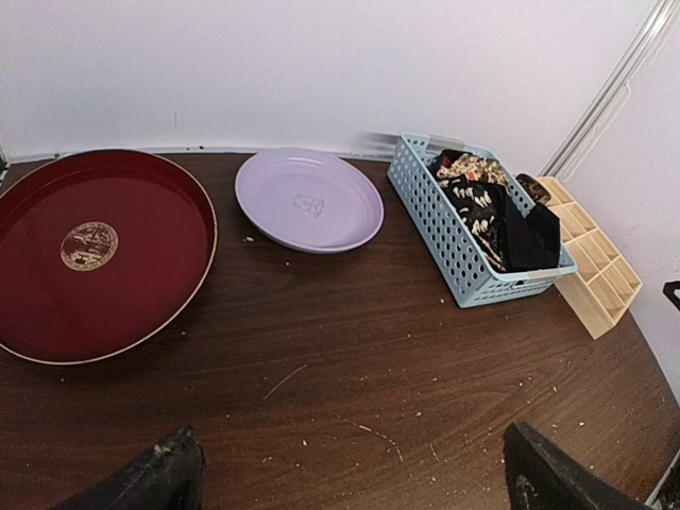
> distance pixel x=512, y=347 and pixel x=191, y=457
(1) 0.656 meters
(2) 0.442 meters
(2)
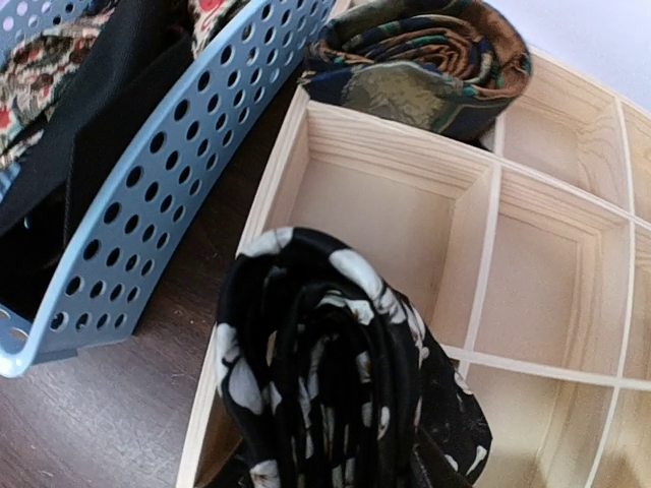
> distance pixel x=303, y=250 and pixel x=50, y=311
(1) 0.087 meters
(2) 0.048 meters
(1)
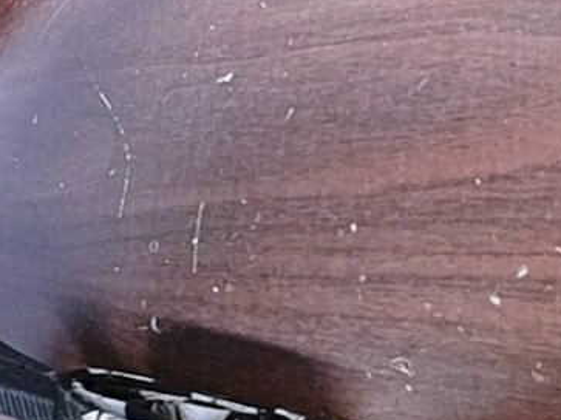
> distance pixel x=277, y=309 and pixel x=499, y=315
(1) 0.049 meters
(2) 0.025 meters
(1)
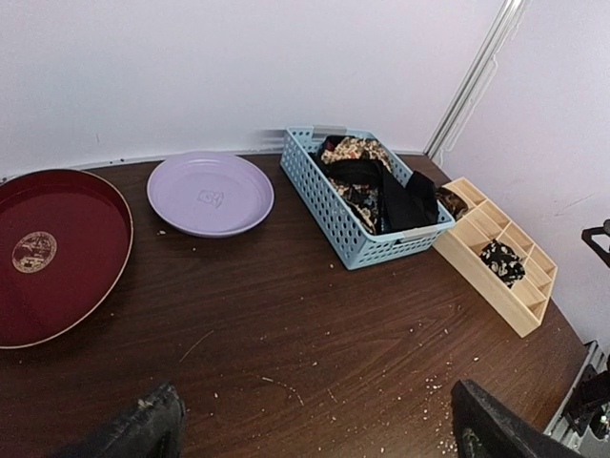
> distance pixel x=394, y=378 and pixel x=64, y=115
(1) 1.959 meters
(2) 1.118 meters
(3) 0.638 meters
(3)
